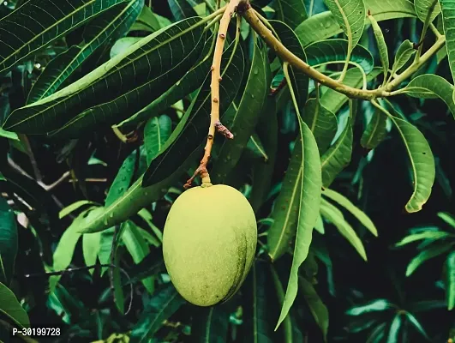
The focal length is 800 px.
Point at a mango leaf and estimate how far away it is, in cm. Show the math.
Location: (304, 213)
Opposite edges: (275, 329), (294, 101)
Size in pixels = sqrt((294 - 275)^2 + (329 - 101)^2) = 229 px
Actual size: about 21.2 cm
Depth = focal length * actual size / size in pixels = 800 * 21.2 / 229 = 74.1 cm
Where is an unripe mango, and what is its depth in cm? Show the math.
Location: (209, 243)
Opposite edges: (201, 305), (217, 184)
Size in pixels = sqrt((217 - 201)^2 + (305 - 184)^2) = 122 px
Actual size: about 9.6 cm
Depth = focal length * actual size / size in pixels = 800 * 9.6 / 122 = 63.0 cm
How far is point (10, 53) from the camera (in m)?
0.689
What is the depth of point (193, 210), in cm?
62.8
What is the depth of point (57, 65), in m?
0.780
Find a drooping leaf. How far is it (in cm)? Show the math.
Location: (115, 85)
Opposite edges: (15, 131), (204, 39)
Size in pixels = sqrt((204 - 15)^2 + (131 - 39)^2) = 210 px
Actual size: about 18.1 cm
Depth = focal length * actual size / size in pixels = 800 * 18.1 / 210 = 69.0 cm
